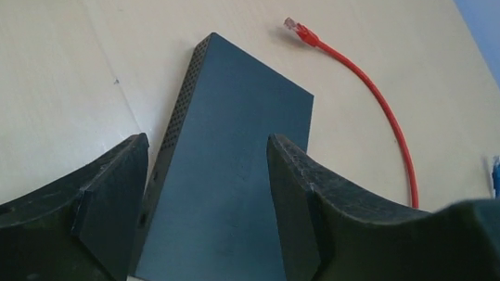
Give the lateral move that would center the gripper on the switch at (237,170). Answer in a sentence.
For the fingers to line up with the switch at (237,170), the hand should shift 1.6 cm to the right.
How far in the gripper's pointing direction does the switch at (237,170) lie beyond the fingertips? Answer in a sentence.
In the gripper's forward direction, the gap from the tips to the switch at (237,170) measures 2.7 cm.
